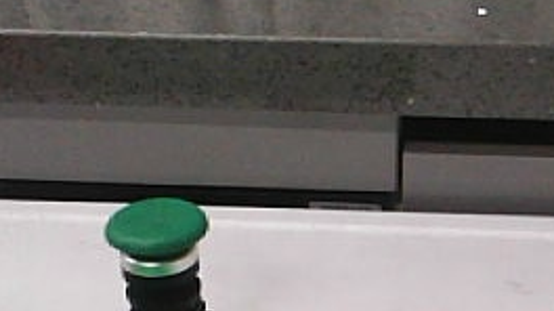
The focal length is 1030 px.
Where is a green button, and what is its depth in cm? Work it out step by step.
Location: (160, 225)
Edges: (105, 229), (206, 229)
Apparent size = 206 - 105 = 101 px
Real size ≈ 3.7 cm
Depth = focal length × real size / apparent size = 1030 × 3.7 / 101 = 37.7 cm
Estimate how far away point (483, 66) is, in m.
0.50
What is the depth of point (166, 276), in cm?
38.2
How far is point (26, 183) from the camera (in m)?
0.58
